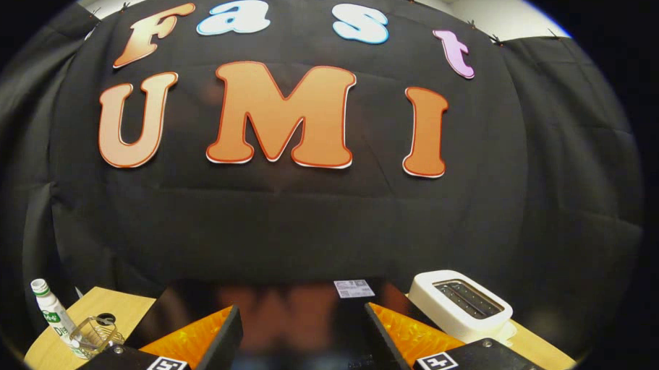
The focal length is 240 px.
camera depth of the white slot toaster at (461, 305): 27.4 cm
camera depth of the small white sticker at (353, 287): 27.5 cm
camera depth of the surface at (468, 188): 66.9 cm
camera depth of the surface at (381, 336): 9.5 cm
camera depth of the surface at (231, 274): 52.7 cm
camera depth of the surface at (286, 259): 55.0 cm
